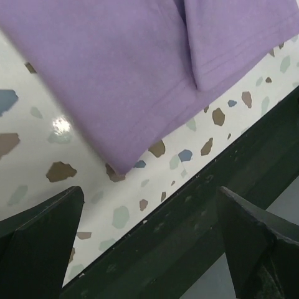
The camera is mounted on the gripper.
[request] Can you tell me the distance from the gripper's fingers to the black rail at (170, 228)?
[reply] about 0.097 m
